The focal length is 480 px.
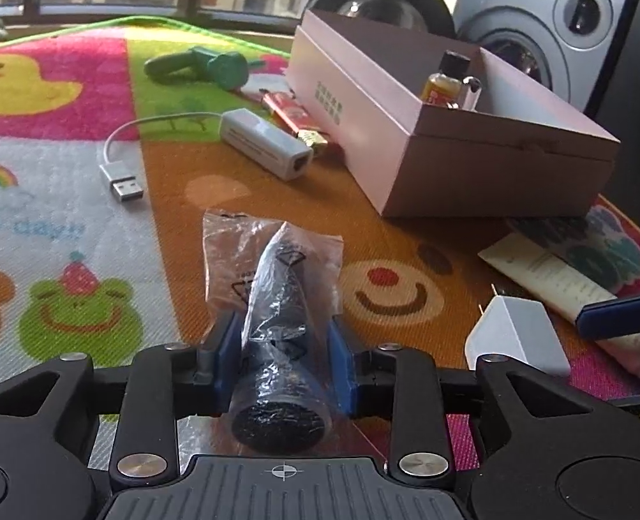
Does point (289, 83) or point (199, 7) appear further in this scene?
point (199, 7)

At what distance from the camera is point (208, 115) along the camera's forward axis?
31.3 centimetres

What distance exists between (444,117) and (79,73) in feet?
0.908

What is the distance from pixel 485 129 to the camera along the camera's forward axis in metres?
0.250

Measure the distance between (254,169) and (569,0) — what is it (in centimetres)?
119.2

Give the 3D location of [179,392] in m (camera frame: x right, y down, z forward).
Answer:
(-0.028, 0.027, 0.092)

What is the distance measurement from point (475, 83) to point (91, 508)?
275 mm

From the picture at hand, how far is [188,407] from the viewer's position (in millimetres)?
93

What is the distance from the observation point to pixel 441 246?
0.260m

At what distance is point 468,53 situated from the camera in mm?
435

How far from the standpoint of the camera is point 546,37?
110.0 centimetres

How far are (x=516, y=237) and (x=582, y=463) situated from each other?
9.55 inches

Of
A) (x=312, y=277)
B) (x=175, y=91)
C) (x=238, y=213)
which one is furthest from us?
(x=175, y=91)

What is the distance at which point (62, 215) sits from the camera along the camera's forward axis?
0.196 m

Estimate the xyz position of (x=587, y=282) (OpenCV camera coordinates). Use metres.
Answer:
(0.152, 0.016, 0.241)

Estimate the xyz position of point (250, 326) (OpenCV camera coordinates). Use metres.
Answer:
(-0.021, 0.021, 0.146)

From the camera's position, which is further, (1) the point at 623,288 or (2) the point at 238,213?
(1) the point at 623,288

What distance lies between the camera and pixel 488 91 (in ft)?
1.433

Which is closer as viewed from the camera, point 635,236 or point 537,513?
point 537,513

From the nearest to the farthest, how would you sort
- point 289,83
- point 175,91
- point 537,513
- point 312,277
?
point 537,513
point 312,277
point 175,91
point 289,83

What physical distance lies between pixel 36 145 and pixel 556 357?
276mm

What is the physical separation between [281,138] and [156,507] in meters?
0.241

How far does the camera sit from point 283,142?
0.268 m
